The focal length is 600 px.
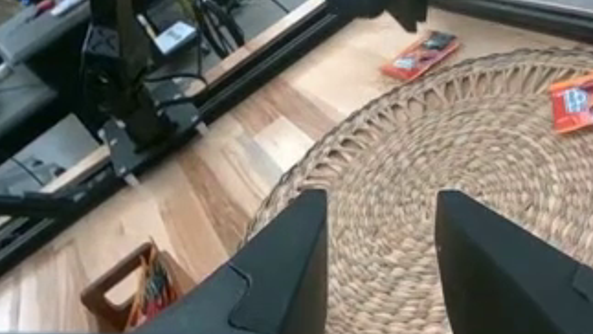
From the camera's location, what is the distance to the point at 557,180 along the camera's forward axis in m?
0.404

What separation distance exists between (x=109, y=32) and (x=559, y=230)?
1.730 feet

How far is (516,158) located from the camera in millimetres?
440

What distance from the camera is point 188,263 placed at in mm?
570

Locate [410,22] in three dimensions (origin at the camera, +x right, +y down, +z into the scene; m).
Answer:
(0.123, -0.156, 0.628)

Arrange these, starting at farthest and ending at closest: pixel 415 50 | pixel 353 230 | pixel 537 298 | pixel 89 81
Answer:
pixel 89 81 → pixel 415 50 → pixel 353 230 → pixel 537 298

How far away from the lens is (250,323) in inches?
2.49

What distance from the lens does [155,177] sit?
0.747 metres

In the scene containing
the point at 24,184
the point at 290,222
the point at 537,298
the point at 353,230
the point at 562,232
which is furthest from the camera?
the point at 24,184

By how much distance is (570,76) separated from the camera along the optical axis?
1.565 feet

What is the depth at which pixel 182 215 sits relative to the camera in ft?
2.095

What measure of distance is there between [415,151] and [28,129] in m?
0.791

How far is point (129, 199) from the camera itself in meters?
0.737

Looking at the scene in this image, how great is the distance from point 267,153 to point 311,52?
204mm

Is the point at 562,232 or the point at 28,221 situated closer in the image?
the point at 562,232

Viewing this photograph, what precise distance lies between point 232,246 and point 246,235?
18 millimetres

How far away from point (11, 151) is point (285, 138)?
2.040ft

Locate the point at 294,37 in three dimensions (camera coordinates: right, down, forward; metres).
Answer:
(-0.002, -0.182, 0.827)

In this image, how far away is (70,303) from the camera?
62.4cm

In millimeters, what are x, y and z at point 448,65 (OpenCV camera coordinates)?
(153, -102, 586)

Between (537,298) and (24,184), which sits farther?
(24,184)

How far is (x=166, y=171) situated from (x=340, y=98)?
0.238m
